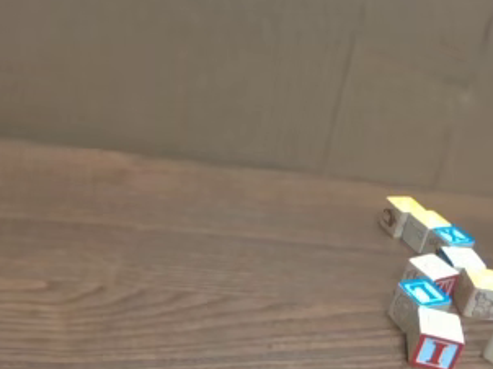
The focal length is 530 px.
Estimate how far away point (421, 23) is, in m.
0.561
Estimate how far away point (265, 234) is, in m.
0.494
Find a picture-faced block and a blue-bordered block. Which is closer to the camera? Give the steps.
Picture-faced block: pixel (435, 342), depth ≈ 35.5 cm
Blue-bordered block: pixel (453, 235), depth ≈ 48.3 cm
Depths: 35.5 < 48.3
Closer: picture-faced block
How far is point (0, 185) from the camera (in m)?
0.494
